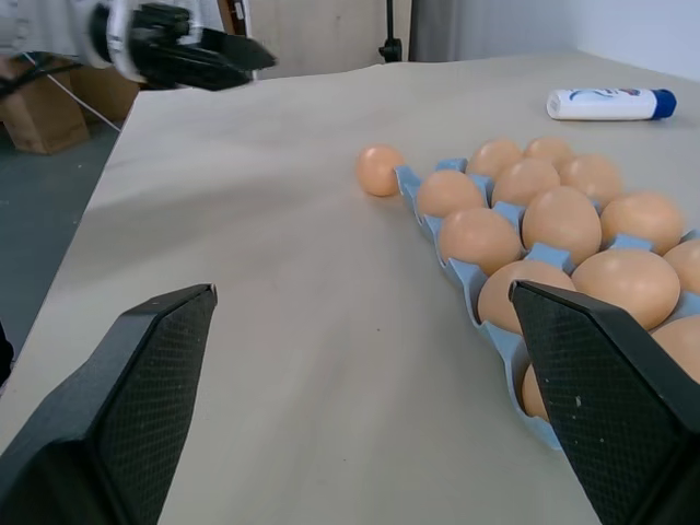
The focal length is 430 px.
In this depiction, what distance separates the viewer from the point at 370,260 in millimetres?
286

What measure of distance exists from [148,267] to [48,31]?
0.641ft

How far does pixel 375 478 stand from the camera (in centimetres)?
16.6

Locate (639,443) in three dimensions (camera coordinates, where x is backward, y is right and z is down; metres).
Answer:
(-0.062, 0.043, 0.027)

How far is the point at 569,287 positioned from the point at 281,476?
5.74 inches

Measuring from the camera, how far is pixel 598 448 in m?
0.071

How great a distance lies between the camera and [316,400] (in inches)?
7.72

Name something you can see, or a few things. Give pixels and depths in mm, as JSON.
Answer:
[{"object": "carton", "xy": [468, 281], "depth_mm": 215}]

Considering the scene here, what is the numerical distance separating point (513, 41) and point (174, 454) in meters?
1.139

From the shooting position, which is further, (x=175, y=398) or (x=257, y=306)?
(x=257, y=306)

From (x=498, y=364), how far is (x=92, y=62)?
14.37 inches

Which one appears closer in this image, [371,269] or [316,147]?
[371,269]

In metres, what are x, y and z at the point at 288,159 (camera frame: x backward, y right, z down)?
(-0.429, -0.055, -0.100)

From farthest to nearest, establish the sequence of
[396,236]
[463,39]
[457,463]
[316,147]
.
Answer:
1. [463,39]
2. [316,147]
3. [396,236]
4. [457,463]

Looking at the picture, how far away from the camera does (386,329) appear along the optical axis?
233 millimetres

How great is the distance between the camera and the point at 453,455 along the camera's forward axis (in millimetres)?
173

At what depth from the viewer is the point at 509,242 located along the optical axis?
0.230 metres

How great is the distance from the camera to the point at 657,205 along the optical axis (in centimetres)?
23.7
